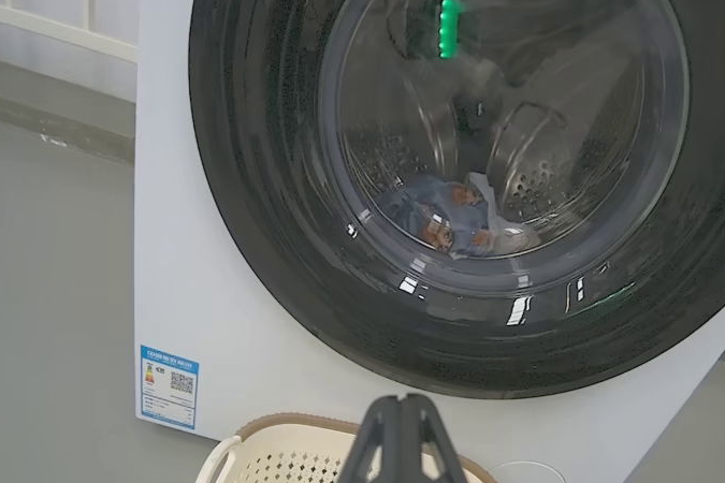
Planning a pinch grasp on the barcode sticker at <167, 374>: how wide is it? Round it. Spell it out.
six centimetres

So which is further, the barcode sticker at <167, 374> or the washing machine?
the barcode sticker

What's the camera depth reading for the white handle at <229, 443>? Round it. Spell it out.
forty-eight centimetres

